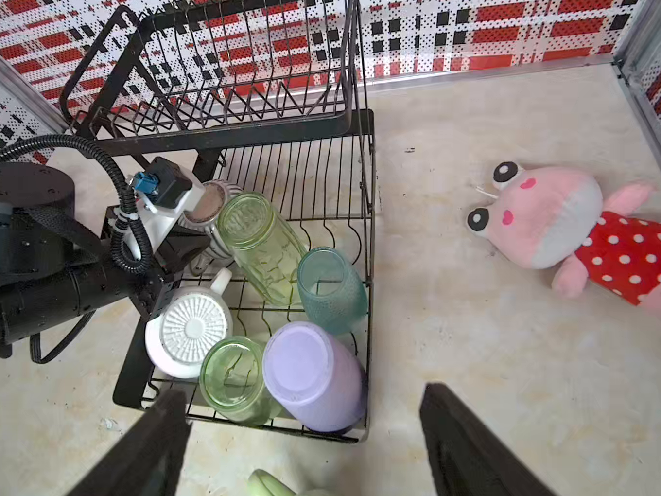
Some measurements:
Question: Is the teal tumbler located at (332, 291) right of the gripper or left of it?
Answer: right

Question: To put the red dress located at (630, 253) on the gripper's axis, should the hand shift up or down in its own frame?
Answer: down

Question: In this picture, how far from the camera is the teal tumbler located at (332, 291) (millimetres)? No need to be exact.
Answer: 321mm

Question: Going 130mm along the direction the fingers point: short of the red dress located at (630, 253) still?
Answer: yes

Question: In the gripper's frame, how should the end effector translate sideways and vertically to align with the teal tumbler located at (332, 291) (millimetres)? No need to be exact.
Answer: 28mm to the right, 106mm down

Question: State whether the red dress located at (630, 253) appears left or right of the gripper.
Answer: right

